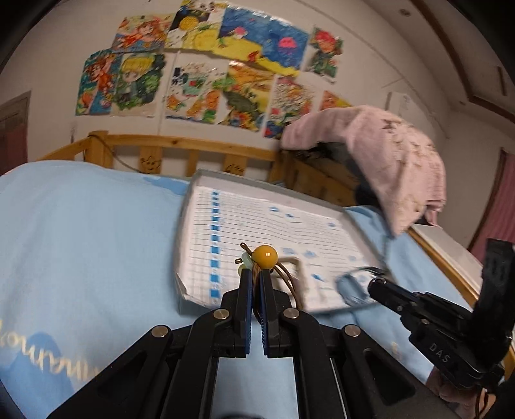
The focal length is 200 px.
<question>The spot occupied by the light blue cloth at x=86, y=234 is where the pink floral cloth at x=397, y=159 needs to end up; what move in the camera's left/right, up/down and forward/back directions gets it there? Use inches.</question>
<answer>left: 23.2, then down: 7.7, then back: 10.8</answer>
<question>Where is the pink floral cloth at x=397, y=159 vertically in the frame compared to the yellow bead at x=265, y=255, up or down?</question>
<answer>up</answer>
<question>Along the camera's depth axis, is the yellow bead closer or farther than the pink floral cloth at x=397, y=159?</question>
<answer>closer</answer>
